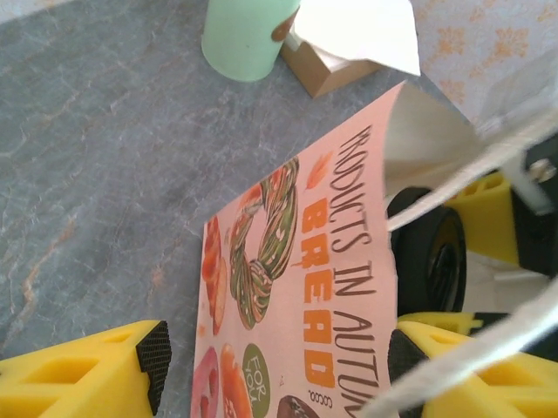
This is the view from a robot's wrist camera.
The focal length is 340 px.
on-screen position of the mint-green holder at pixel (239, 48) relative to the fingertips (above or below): above
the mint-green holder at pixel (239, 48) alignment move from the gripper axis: left 5.1 cm and up 6.8 cm
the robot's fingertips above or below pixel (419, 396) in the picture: above
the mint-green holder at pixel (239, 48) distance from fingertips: 40.5 cm
